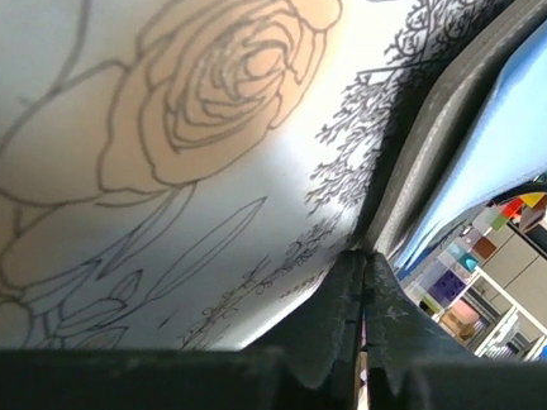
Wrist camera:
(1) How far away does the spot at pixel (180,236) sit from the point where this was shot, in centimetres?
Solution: It's roughly 6.8 centimetres from the lens.
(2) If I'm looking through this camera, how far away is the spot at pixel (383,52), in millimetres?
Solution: I'd say 71 millimetres.
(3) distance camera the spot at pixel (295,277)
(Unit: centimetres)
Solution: It's about 12.6 centimetres away.
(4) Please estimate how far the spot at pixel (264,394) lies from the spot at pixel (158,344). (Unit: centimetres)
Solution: That's roughly 6.1 centimetres.
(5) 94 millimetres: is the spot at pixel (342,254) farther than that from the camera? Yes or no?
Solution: yes
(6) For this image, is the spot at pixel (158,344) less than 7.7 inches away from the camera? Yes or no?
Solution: yes
